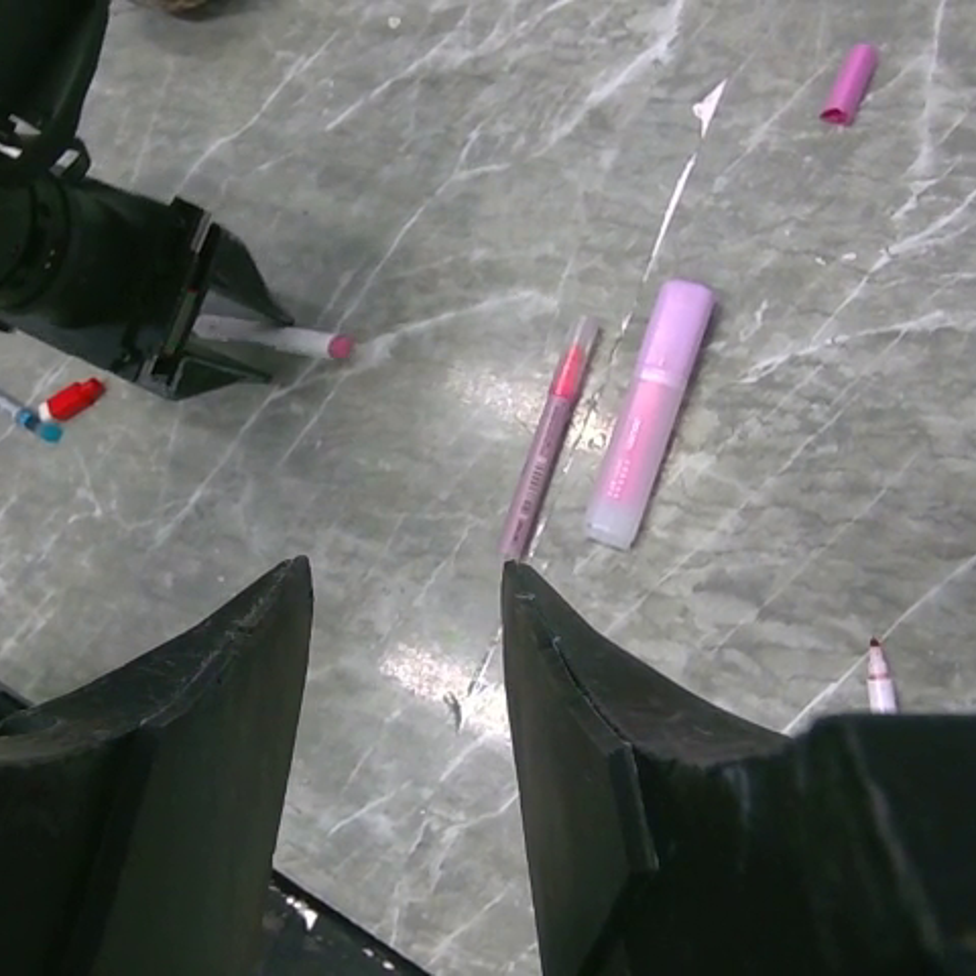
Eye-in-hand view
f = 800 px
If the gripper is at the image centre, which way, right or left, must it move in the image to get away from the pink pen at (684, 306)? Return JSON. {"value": "left"}
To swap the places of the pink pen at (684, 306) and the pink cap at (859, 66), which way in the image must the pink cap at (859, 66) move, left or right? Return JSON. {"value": "left"}
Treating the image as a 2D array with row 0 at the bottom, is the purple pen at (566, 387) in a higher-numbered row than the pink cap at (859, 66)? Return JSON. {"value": "no"}
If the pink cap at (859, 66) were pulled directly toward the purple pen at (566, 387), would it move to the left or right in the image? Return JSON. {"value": "left"}
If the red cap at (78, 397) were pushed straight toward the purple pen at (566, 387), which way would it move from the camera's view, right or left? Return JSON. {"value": "right"}
